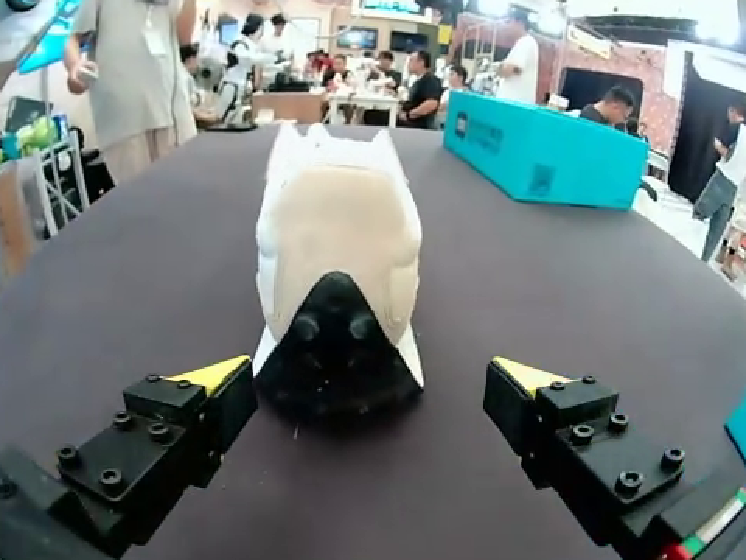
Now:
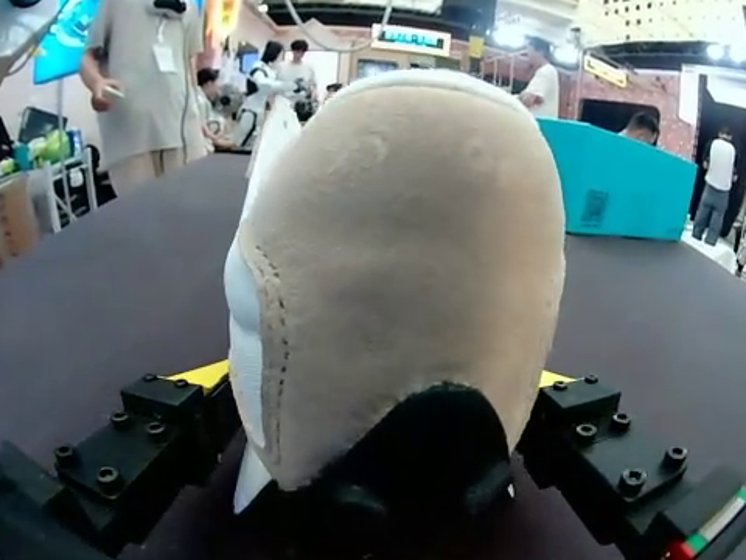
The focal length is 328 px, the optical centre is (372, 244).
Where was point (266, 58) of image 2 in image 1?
[247, 31]
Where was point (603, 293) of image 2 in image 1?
[534, 249]
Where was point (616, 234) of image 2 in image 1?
[564, 202]
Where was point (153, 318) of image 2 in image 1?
[188, 272]
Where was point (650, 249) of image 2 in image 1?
[598, 217]
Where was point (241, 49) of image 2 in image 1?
[220, 20]
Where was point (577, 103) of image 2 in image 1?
[559, 72]
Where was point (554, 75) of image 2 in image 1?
[533, 46]
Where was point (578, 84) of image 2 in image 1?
[562, 53]
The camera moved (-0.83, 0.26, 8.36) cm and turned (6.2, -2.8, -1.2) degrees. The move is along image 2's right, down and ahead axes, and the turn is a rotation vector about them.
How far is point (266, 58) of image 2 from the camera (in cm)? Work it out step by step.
Match in image 1: (247, 31)
Lens distortion: too large to triangulate
Depth ≈ 273.1 cm
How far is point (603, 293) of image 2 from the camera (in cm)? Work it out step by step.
Match in image 1: (534, 249)
Lens distortion: too large to triangulate
Depth ≈ 22.7 cm
